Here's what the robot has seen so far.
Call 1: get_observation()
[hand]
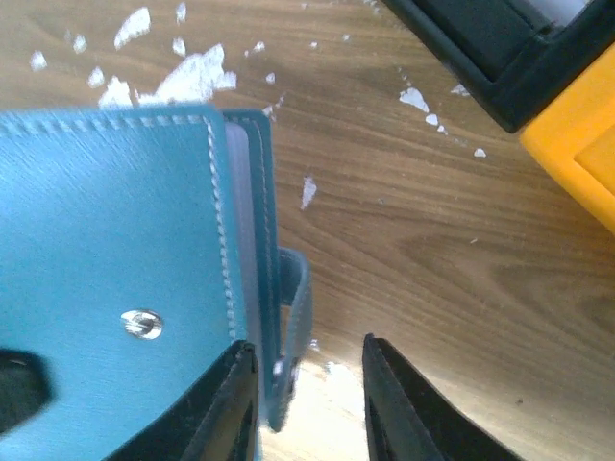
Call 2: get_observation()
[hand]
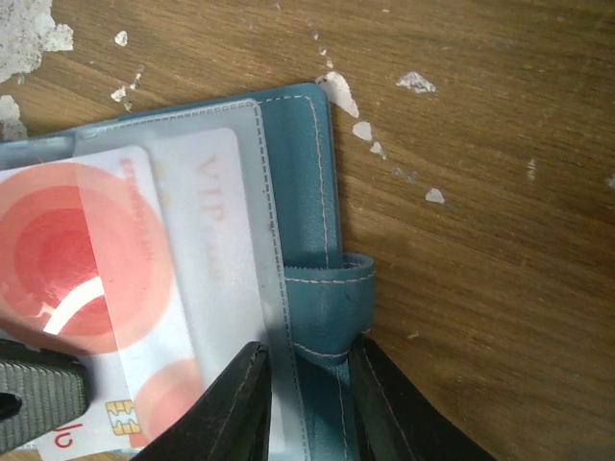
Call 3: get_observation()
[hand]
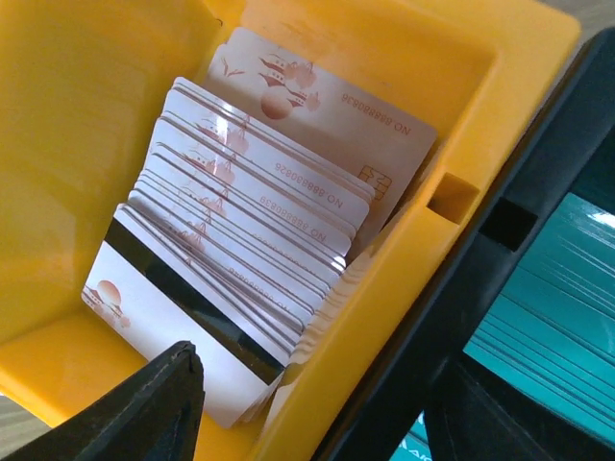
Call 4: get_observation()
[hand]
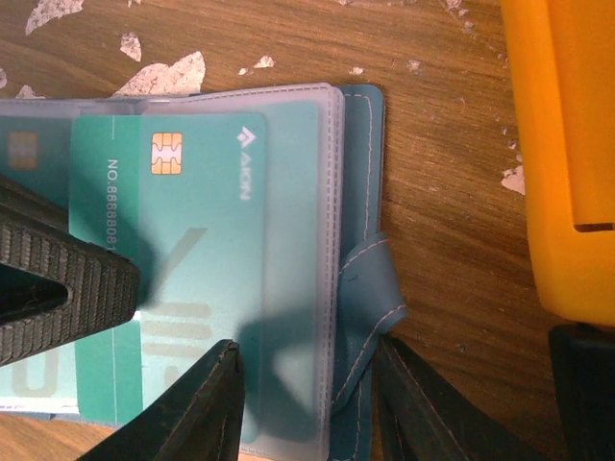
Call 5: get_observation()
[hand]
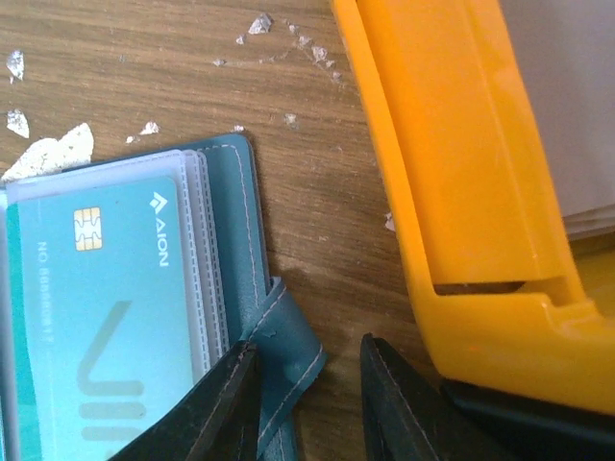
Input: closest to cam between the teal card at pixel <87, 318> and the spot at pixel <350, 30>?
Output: the spot at pixel <350, 30>
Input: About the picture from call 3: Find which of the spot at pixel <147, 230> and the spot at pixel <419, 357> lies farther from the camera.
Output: I think the spot at pixel <147, 230>.
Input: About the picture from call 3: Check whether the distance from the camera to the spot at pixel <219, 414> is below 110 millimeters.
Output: No
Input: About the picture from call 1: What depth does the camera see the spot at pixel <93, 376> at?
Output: About 93 millimeters.
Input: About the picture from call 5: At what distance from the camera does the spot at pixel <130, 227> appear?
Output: Roughly 96 millimeters from the viewpoint.
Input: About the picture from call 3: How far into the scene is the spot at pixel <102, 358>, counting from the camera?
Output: It's about 150 millimeters away.
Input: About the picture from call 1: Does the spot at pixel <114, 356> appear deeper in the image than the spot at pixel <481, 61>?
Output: No
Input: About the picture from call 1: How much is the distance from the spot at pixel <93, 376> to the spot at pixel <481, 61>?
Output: Somewhere around 141 millimeters.
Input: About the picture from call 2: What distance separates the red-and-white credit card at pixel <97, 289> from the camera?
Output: That's 103 millimeters.
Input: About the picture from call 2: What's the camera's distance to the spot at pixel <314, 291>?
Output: I'd say 86 millimeters.
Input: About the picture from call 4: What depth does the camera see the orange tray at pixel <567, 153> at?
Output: 62 millimeters from the camera.
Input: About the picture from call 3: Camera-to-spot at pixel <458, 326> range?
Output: It's roughly 71 millimeters from the lens.
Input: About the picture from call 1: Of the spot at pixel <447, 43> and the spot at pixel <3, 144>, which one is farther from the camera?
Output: The spot at pixel <447, 43>, I'd say.
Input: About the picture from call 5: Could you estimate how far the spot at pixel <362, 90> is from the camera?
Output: It's 67 millimeters away.
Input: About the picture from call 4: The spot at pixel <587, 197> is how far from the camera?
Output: That's 60 millimeters.
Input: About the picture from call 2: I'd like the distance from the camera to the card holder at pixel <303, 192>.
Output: 89 millimeters, roughly.
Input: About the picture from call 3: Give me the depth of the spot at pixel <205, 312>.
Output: Maybe 134 millimeters.
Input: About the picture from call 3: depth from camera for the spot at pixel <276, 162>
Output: It's 125 millimeters away.
